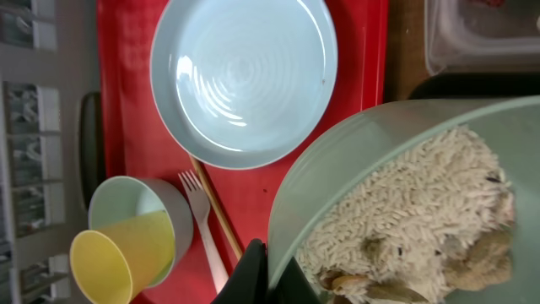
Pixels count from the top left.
Operator: What's the distance between point x=88, y=171 and point x=223, y=100 in cm? Number only.
Robot: 19.4
Operator: How far apart are point x=389, y=151 and point x=26, y=182 in real space, point to point in cm? Number only.
Robot: 34.7
Operator: Does point x=88, y=171 or point x=295, y=25 sit farther from the camera?
Robot: point x=88, y=171
Operator: Tell me if point x=279, y=43 is beyond 46 cm from the camera. Write 1 for yes and 0 for no.
Robot: 0
Operator: How far off is point x=295, y=25 from point x=279, y=43 in cm? Number only.
Robot: 2.0
Operator: Point x=339, y=90 vs point x=223, y=100: is the first one farther from the camera? Write 1 for yes and 0 for no.
Robot: 0
Operator: In terms of depth, which comes first from the camera: point x=26, y=182 or point x=389, y=151?
Robot: point x=389, y=151
